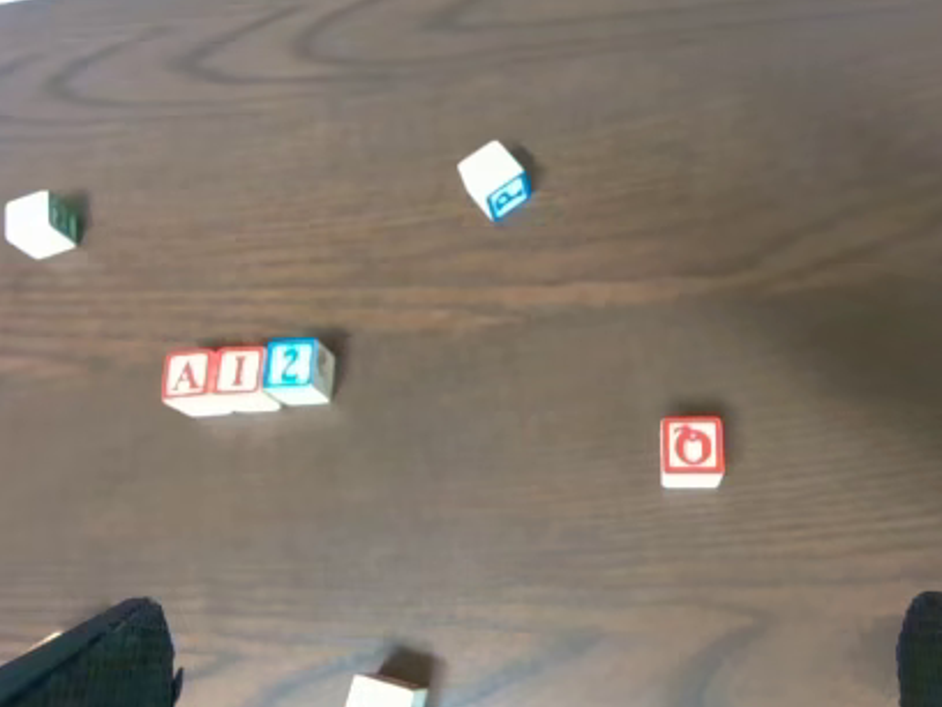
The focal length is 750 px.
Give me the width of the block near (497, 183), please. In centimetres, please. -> 3.5 centimetres or so.
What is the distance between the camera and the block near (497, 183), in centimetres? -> It's about 45.0 centimetres away.
